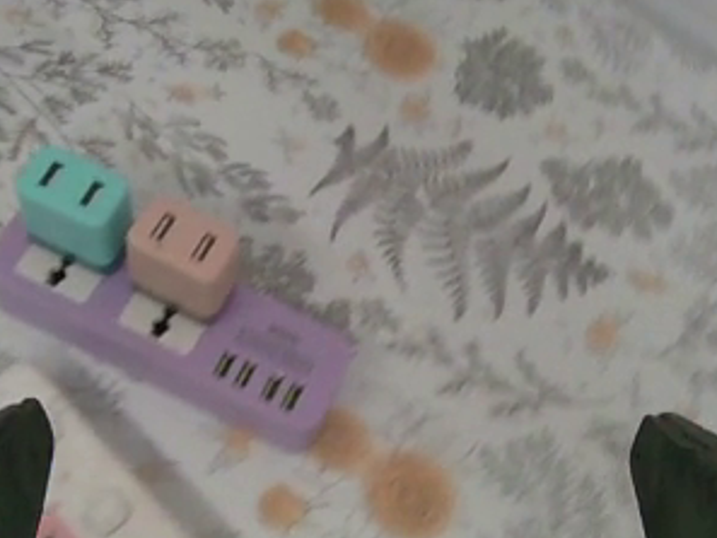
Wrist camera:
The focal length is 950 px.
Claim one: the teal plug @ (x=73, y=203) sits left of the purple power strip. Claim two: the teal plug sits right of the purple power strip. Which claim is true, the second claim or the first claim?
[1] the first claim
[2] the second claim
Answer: [1] the first claim
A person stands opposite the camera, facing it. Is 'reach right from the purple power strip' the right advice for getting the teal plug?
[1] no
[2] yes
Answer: [2] yes
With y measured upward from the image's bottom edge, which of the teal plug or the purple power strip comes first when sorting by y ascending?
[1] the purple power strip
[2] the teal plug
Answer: [1] the purple power strip
